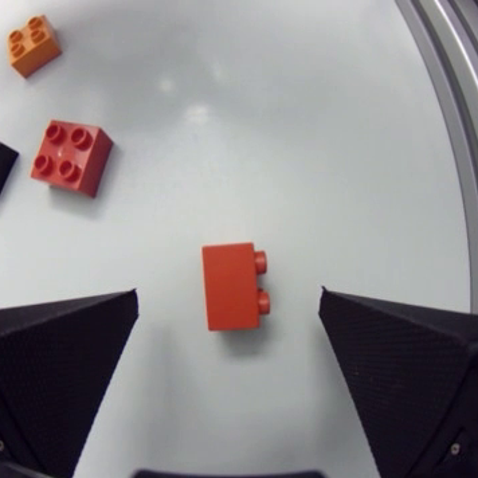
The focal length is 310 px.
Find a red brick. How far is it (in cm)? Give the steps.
Pixel: (232, 285)
Edges: (232, 243), (239, 330)
Apparent size = sqrt((239 - 232)^2 + (330 - 243)^2) = 87 px
Real size ≈ 3.2 cm
Distance from the camera = focal length * real size / apparent size = 310 * 3.2 / 87 = 11.4 cm
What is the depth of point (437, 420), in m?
0.04
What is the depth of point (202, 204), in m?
0.14
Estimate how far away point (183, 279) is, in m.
0.14
